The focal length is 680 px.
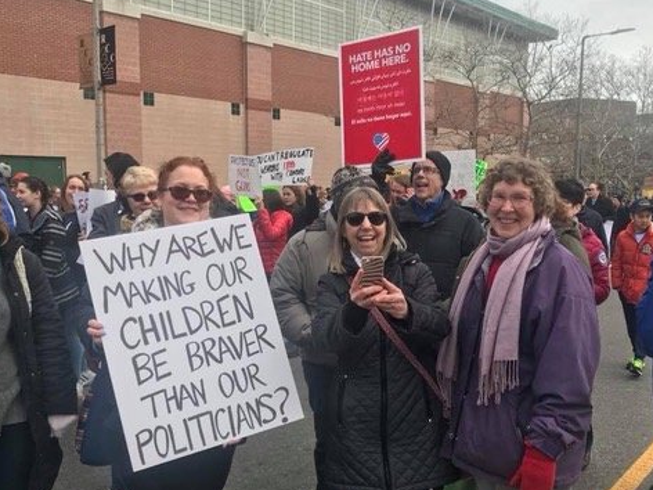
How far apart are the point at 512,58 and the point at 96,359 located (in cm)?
3389

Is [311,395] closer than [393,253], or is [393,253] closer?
[393,253]

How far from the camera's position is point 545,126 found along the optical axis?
3626cm

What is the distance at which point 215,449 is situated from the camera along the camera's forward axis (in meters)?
2.66

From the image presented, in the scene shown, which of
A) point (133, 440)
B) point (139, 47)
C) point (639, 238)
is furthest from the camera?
point (139, 47)

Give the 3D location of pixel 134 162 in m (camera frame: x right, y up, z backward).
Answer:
(-1.40, 0.60, -4.96)

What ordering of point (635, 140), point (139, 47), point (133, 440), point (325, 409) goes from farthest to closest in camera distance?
1. point (635, 140)
2. point (139, 47)
3. point (325, 409)
4. point (133, 440)

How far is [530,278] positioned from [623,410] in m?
3.97

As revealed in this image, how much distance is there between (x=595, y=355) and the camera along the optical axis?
7.52 feet

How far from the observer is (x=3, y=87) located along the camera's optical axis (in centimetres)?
2000

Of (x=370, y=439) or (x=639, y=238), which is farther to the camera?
(x=639, y=238)

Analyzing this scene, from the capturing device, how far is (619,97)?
1594 inches

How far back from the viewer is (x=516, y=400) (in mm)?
2319

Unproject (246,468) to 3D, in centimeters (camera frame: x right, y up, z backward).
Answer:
(-53, -149, -445)

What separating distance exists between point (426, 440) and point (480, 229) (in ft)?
5.36

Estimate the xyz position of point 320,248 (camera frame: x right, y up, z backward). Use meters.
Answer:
(-0.03, -0.02, -3.21)

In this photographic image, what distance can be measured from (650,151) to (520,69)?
1526 centimetres

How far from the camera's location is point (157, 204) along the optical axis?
337 centimetres

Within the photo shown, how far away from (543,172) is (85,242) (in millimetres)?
1683

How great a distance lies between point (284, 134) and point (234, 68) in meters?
3.83

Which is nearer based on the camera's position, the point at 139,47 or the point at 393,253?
the point at 393,253

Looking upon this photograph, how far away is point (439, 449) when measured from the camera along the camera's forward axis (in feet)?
8.38

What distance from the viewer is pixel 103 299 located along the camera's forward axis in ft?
8.11
